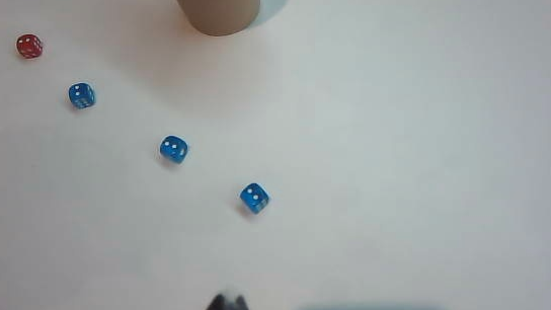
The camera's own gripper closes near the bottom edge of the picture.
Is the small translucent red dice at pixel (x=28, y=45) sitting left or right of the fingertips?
left
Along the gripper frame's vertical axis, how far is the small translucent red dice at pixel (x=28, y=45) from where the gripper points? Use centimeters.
3.9 cm down
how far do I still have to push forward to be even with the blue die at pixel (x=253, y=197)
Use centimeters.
12.1 cm
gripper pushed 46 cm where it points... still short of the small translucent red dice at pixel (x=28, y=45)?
nope
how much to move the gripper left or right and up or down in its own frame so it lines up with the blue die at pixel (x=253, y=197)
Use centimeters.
0.3 cm left / 8.0 cm down
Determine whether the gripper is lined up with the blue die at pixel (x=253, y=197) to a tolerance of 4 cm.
nope
